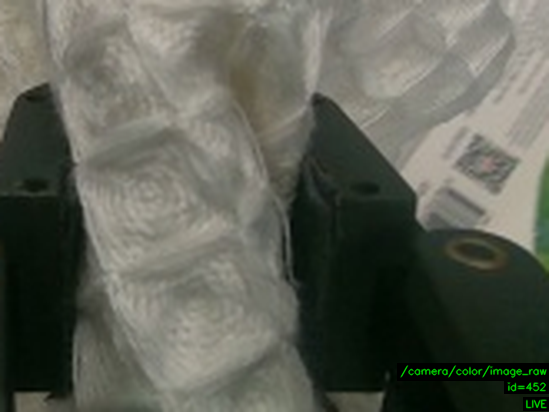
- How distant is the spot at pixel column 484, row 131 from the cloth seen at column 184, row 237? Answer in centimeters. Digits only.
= 17.2
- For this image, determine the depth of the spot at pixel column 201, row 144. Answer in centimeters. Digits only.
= 7.3
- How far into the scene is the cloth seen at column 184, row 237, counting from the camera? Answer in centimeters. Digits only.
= 7.4
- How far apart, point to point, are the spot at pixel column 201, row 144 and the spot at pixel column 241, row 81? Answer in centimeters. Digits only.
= 0.9
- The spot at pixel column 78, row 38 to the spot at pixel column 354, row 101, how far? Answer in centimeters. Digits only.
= 5.0
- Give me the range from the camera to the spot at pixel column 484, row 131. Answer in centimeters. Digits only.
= 23.0
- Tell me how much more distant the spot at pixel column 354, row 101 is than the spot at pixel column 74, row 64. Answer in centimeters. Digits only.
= 3.8
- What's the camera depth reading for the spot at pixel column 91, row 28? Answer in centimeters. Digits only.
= 7.3
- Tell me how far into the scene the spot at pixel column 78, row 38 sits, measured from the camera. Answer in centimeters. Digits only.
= 7.4
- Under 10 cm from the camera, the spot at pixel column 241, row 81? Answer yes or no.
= yes
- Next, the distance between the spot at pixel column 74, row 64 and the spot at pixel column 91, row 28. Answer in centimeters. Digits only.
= 0.4
